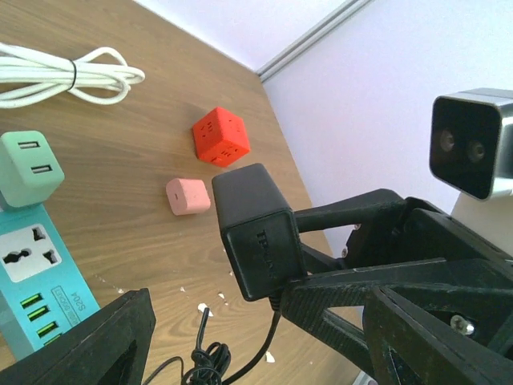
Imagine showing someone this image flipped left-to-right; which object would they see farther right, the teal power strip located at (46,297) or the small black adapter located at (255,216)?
the teal power strip
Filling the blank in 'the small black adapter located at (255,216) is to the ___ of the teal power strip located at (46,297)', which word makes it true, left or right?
right
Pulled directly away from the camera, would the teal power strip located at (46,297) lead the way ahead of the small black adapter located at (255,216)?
yes
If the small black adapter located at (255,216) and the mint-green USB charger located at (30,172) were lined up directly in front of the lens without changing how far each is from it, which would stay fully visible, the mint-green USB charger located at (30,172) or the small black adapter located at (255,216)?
the small black adapter
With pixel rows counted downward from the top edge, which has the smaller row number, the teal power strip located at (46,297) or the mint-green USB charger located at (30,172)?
the mint-green USB charger
